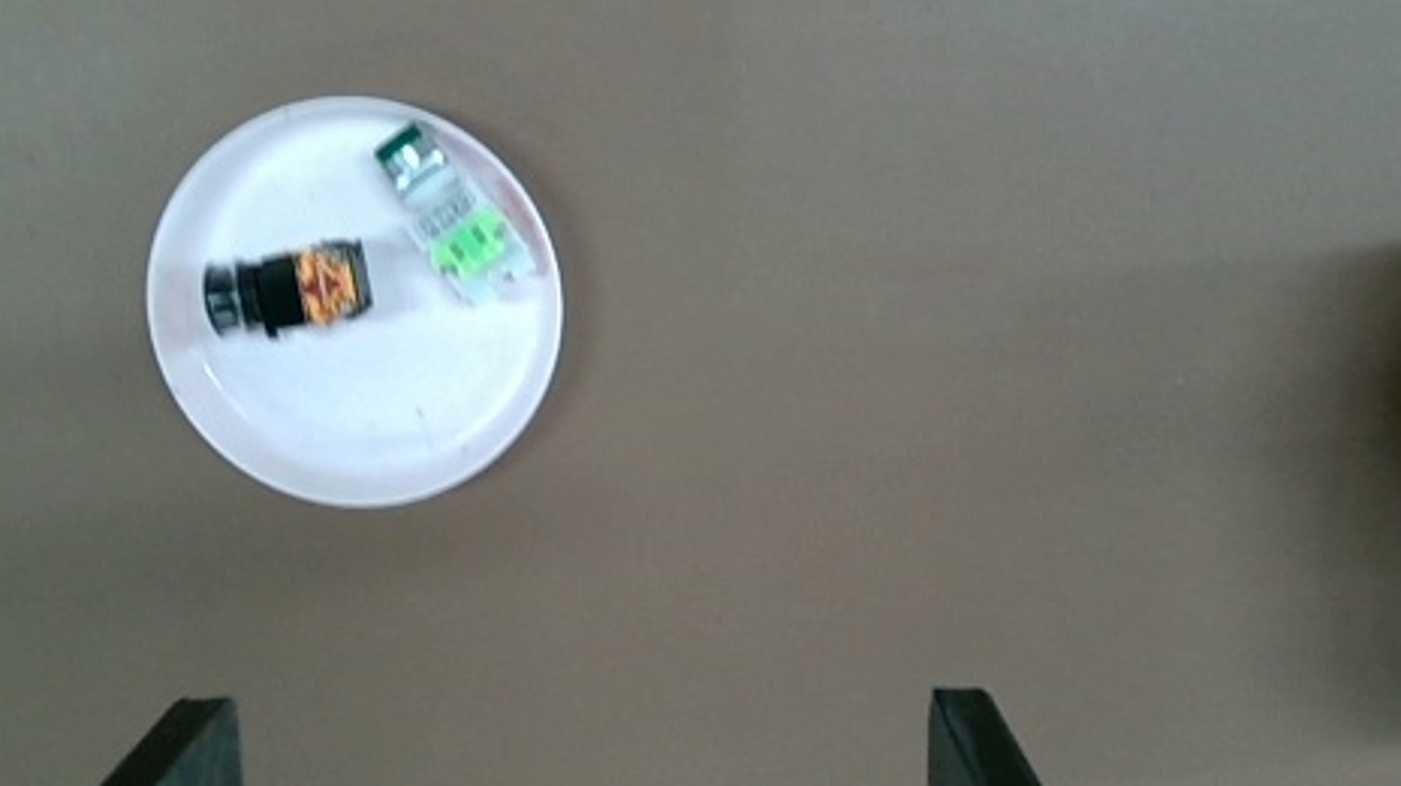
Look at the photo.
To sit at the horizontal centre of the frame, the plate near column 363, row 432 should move right.
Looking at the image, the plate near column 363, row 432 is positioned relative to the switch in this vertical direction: down.
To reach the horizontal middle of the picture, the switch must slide right.
